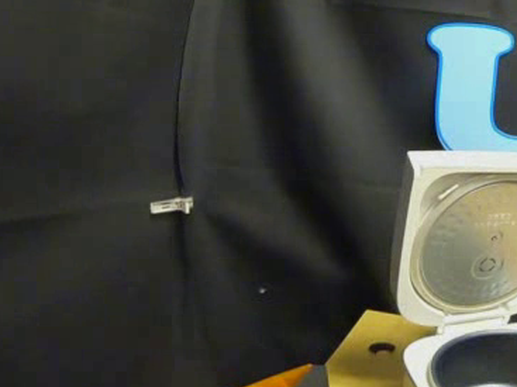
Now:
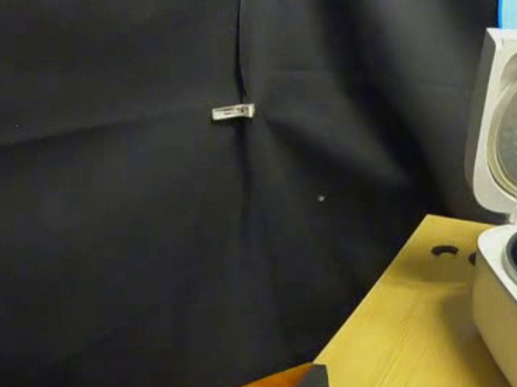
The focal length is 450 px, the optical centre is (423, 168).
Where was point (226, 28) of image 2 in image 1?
[165, 118]
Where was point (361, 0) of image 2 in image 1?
[298, 94]
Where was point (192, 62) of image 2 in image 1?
[131, 154]
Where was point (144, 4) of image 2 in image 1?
[84, 94]
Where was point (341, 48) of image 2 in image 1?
[279, 142]
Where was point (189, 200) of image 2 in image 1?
[129, 289]
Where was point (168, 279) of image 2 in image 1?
[111, 364]
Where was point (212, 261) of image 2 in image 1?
[153, 347]
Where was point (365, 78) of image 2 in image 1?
[302, 172]
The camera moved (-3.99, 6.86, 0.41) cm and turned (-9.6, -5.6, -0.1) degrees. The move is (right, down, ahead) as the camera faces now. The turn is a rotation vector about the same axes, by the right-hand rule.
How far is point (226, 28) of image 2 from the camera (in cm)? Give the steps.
Match in image 1: (165, 118)
Lens distortion: too large to triangulate
Estimated depth ≈ 79.2 cm
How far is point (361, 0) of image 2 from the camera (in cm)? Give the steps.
Match in image 1: (298, 94)
Lens distortion: too large to triangulate
Estimated depth ≈ 82.8 cm
